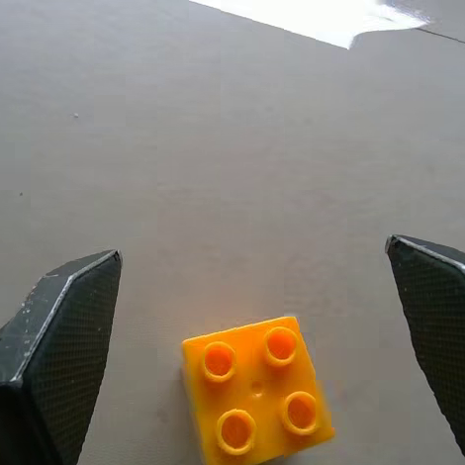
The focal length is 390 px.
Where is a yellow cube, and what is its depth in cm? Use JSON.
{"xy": [255, 393], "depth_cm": 10.4}
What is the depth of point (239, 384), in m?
0.104
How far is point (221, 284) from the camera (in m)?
0.147
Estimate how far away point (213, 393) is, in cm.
10.2
